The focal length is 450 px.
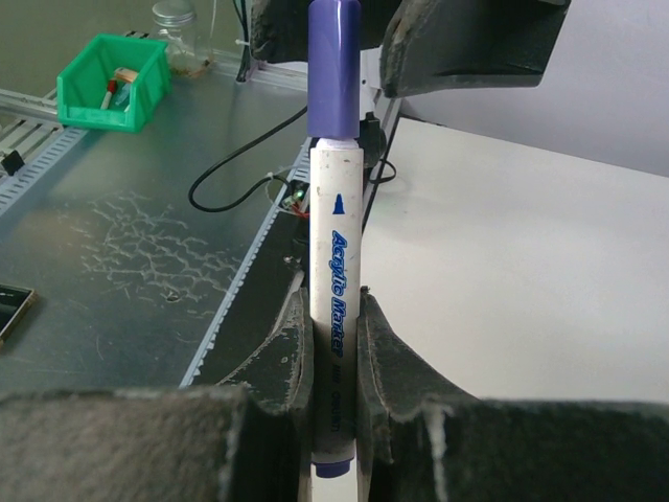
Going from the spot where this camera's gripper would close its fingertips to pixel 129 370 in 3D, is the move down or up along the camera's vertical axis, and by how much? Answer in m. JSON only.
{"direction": "down", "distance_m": 0.109}

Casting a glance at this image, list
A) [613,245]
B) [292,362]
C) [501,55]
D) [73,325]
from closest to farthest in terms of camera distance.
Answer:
[292,362], [501,55], [73,325], [613,245]

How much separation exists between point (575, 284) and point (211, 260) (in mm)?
477

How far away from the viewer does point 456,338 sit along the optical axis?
0.53 metres

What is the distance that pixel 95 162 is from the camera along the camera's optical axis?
67.8cm

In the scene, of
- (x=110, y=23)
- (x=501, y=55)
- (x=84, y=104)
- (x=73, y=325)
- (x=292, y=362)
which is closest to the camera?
(x=292, y=362)

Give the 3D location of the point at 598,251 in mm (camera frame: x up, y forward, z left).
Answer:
(-1, 628, -374)

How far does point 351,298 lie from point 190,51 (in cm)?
83.3

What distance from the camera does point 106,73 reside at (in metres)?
0.77

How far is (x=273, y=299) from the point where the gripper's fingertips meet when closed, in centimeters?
40.3

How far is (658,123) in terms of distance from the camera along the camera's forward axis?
751 mm

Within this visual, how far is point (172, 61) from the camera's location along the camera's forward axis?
0.81 meters

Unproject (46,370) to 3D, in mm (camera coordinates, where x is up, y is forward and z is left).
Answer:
(-125, 473, 301)

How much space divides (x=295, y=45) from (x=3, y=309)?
0.54 metres

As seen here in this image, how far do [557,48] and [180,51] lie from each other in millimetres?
639

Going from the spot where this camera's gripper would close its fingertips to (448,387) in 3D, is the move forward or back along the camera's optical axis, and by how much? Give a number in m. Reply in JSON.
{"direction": "back", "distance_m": 0.072}

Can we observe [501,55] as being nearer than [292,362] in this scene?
No

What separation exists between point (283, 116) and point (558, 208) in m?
0.47

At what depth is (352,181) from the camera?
4.09 inches

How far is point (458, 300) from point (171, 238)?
37.7cm

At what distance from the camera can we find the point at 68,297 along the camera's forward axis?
1.737 ft

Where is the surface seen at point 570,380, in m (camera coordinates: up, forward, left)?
(-0.146, 0.502, -0.267)

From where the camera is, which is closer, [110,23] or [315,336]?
[315,336]

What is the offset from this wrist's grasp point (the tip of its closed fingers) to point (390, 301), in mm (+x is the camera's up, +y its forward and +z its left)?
(-45, 406, -68)

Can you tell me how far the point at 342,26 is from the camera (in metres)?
0.10

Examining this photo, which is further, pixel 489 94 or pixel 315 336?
pixel 489 94

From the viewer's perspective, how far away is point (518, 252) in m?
0.62
